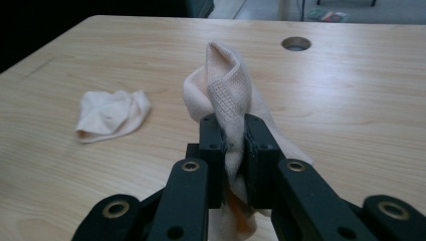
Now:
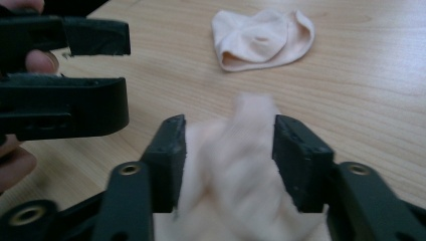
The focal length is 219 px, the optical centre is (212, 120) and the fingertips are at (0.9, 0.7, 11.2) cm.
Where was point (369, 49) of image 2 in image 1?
[180, 119]
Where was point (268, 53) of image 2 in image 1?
[113, 127]
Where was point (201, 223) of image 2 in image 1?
out of view
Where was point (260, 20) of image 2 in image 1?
[114, 99]
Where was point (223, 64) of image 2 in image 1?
[81, 138]
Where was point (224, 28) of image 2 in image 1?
[88, 107]
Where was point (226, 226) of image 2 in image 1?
out of view
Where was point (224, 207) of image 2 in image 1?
out of view
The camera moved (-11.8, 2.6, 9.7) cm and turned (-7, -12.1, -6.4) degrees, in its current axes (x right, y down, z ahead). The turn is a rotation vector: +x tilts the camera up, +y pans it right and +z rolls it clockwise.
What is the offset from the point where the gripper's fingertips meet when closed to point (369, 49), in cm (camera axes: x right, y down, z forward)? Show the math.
Same point in image 1: (180, 119)
Lens distortion: small
With the camera's turn undone = (180, 119) rotated by (7, 12.1, 6.4) degrees = (228, 91)
Shift in x = 228 − 369 = -141 px
Pixels from centre = 228 − 212 = 16 px
Depth = (focal length × move right − pixels from centre × move ahead) / shift = (219 × (-11.8) − 16 × 9.7) / (-141) = (-2584.2 − 155.2) / (-141) = -2739.4 / (-141) = 19.4 cm
Right of the camera = (x − centre x) × depth / focal length = (369 − 212) × 19.4 / 219 = 13.9 cm
Down from the camera = (y − centre y) × depth / focal length = (49 − 120) × 19.4 / 219 = -6.3 cm
From the fingertips = (right, down, depth) − fingertips = (13.9, -6.3, 19.4) − (0.9, 0.7, 11.2) = (13.0, -7.0, 8.2) cm
Between the fingers? no
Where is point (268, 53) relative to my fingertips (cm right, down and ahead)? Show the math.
Same point in image 1: (113, 127)
Lens distortion: small
With the camera's turn undone = (113, 127) rotated by (7, 12.1, 6.4) degrees = (165, 93)
Shift in x = 165 − 268 = -103 px
Pixels from centre = 165 − 212 = -47 px
Depth = (focal length × move right − pixels from centre × move ahead) / shift = (219 × (-11.8) − (-47) × 9.7) / (-103) = (-2584.2 − (-455.9)) / (-103) = -2128.3 / (-103) = 20.7 cm
Right of the camera = (x − centre x) × depth / focal length = (268 − 212) × 20.7 / 219 = 5.3 cm
Down from the camera = (y − centre y) × depth / focal length = (53 − 120) × 20.7 / 219 = -6.3 cm
From the fingertips = (right, down, depth) − fingertips = (5.3, -6.3, 20.7) − (0.9, 0.7, 11.2) = (4.4, -7.0, 9.5) cm
Between the fingers? no
